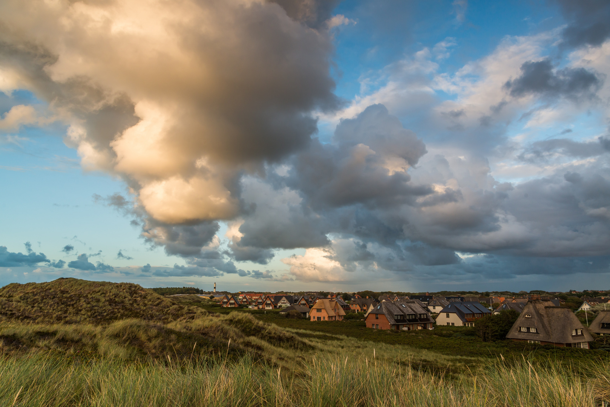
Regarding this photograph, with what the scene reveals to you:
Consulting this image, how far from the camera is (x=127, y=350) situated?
510 inches

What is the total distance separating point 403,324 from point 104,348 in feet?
197

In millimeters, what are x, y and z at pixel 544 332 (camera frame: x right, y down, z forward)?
(32731, 17589, 41625)

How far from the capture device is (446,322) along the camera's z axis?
242 ft

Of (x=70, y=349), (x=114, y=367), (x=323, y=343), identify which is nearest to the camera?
(x=114, y=367)

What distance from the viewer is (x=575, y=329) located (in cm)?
4000

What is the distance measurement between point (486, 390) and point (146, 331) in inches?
645

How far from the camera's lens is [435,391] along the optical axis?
17.8ft

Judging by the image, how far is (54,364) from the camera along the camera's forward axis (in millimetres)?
8305

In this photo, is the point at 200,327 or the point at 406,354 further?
the point at 406,354

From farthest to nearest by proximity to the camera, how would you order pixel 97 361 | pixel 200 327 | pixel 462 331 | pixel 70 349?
pixel 462 331
pixel 200 327
pixel 70 349
pixel 97 361

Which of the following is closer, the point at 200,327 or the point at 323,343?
the point at 200,327

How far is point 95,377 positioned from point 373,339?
44374 millimetres

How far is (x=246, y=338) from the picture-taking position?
22.6 m

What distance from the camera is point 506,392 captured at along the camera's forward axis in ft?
18.4

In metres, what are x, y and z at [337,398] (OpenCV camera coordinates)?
(0.58, 3.45, 5.40)

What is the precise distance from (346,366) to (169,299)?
3325cm

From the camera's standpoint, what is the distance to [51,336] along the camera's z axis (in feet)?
46.1

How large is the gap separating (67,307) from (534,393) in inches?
1411

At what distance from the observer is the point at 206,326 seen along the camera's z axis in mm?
23094

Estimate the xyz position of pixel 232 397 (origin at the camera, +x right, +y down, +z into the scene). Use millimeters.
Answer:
(-1246, 3306, 5203)

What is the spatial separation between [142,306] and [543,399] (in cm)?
3366

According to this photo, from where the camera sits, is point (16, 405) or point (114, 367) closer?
point (16, 405)
